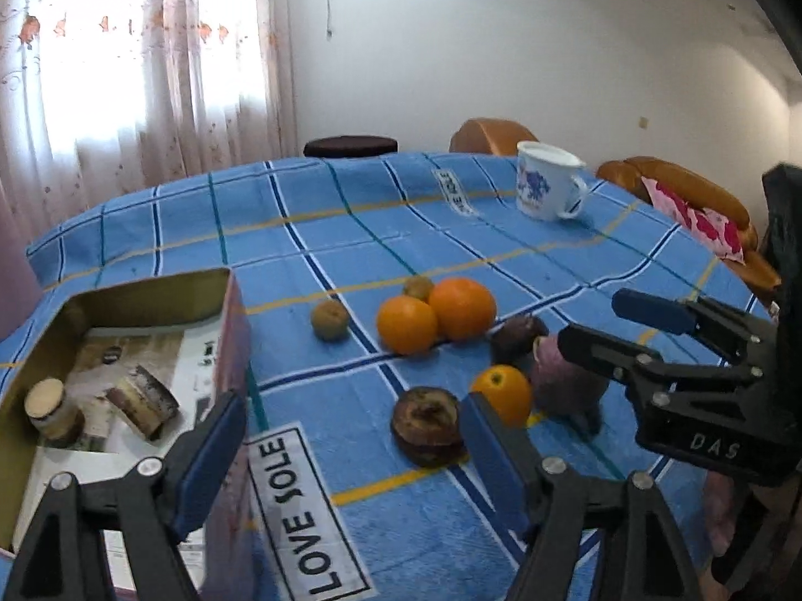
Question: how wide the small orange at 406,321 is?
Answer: 4 cm

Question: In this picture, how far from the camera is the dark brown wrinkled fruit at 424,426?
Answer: 14 cm

